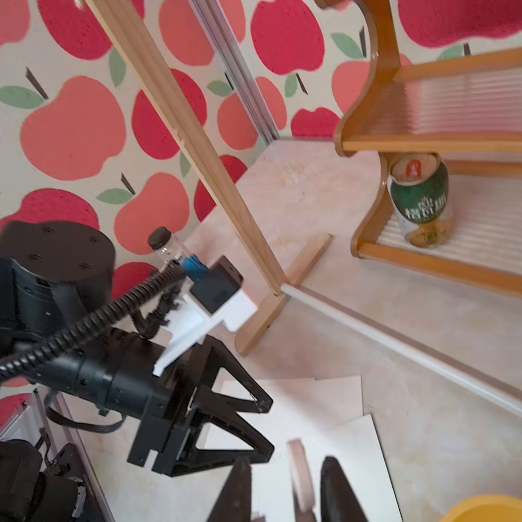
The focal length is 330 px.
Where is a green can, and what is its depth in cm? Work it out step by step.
Position in the image: (417, 170)
Edge pixels: (393, 203), (447, 197)
Span in pixels = sqrt((447 - 393)^2 + (203 - 197)^2) = 54 px
Actual span ≈ 5.9 cm
Depth = focal length * actual span / span in pixels = 330 * 5.9 / 54 = 36.1 cm
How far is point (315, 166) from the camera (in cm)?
69.8
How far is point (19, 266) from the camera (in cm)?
19.0
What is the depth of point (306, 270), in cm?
52.9
